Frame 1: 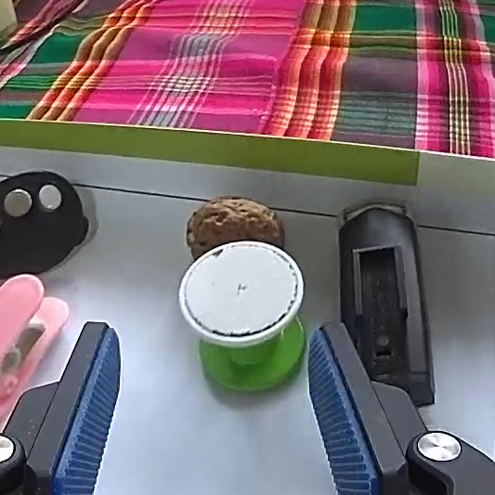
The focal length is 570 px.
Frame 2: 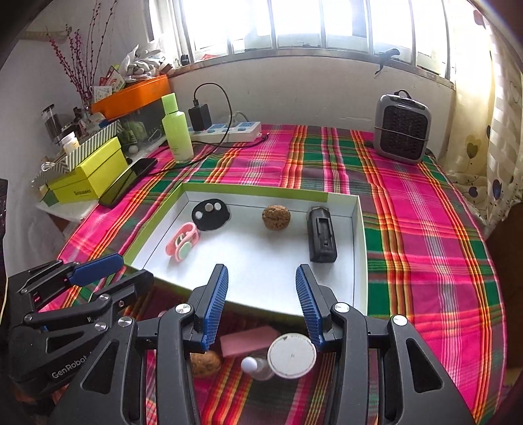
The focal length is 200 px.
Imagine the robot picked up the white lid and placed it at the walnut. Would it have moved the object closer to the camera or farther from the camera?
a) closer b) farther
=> b
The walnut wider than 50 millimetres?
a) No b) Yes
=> a
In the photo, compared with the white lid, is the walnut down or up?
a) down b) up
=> b
